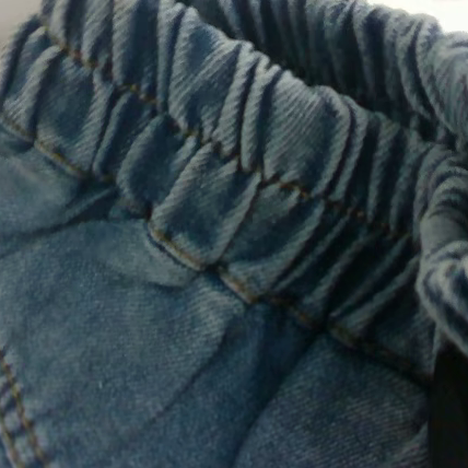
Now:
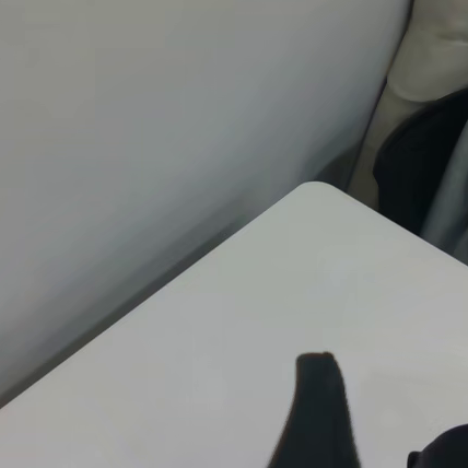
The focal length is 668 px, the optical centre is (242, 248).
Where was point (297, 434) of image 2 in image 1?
on the gripper
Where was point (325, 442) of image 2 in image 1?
on the gripper
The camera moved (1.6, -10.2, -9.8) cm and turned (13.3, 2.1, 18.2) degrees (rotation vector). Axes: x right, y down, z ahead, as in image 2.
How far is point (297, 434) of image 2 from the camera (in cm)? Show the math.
In image 1: it moves with the camera, so can't triangulate
Depth by eye ≈ 9.6 cm
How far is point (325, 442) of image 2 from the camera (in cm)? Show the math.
In image 1: it moves with the camera, so can't triangulate
Depth by eye ≈ 9.4 cm
